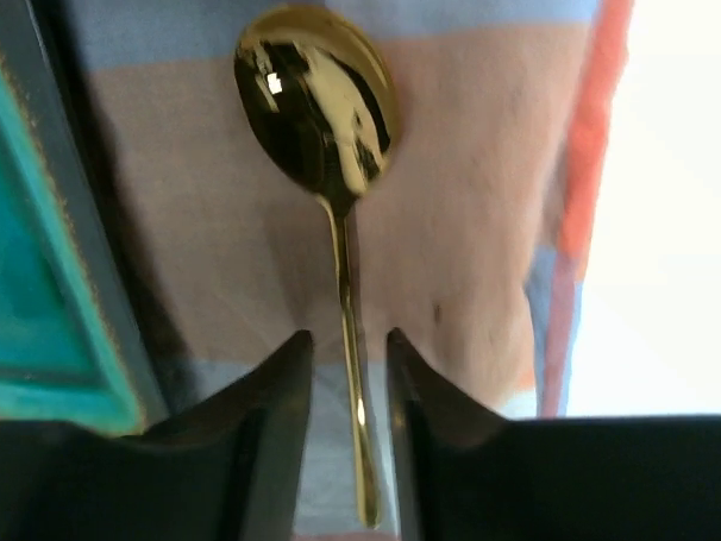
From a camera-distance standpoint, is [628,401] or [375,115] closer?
[375,115]

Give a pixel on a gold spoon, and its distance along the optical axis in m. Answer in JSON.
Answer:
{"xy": [319, 107], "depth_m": 0.106}

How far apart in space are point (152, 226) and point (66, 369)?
0.09 m

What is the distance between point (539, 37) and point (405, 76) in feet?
0.10

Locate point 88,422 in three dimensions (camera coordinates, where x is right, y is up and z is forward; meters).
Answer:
(-0.112, -0.063, 0.192)

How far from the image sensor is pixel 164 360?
17.8 cm

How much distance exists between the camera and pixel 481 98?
0.11 meters

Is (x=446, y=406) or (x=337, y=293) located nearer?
(x=446, y=406)

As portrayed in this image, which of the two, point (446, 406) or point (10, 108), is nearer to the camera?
point (446, 406)

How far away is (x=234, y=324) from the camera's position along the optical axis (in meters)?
0.16

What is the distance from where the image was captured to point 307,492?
8.05 inches

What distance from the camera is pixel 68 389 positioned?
191mm

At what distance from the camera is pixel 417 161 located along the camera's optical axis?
0.382ft

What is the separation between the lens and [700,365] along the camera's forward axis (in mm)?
146

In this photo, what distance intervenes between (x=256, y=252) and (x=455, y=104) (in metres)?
0.07

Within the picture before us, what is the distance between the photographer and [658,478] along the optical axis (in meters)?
0.03

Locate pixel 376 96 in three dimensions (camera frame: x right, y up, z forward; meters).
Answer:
(0.004, 0.039, 0.106)
